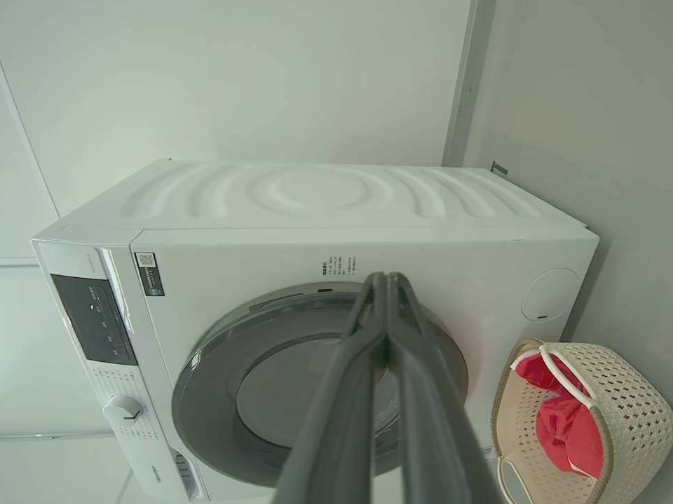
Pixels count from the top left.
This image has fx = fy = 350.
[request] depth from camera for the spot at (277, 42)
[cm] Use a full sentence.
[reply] The image puts the spot at (277, 42) at a depth of 66.9 cm.
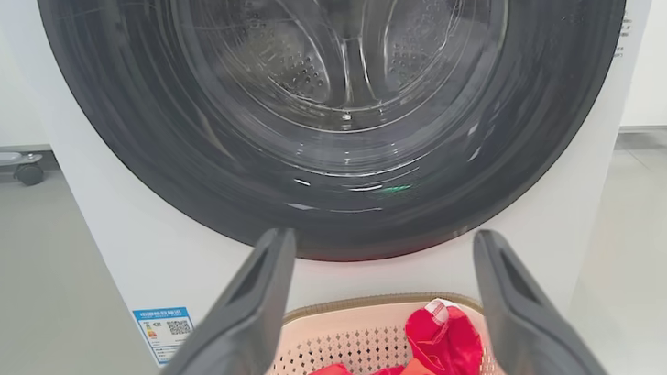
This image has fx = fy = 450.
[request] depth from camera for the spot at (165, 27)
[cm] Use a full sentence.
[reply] The image puts the spot at (165, 27) at a depth of 40.3 cm.
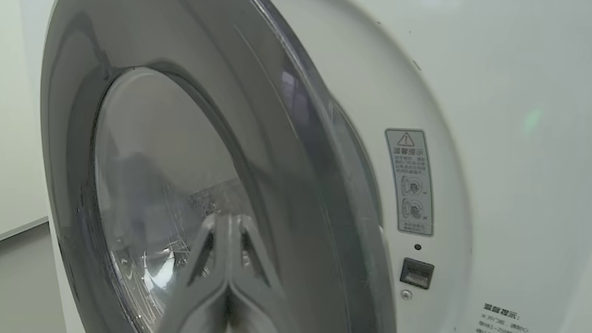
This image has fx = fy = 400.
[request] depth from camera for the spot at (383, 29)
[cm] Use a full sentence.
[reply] The image puts the spot at (383, 29) at a depth of 26.4 cm.
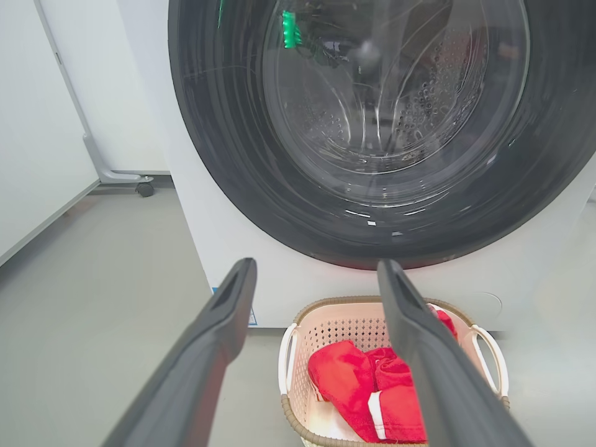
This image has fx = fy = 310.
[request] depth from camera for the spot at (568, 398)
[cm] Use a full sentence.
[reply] The image puts the spot at (568, 398) at a depth of 45.3 cm.
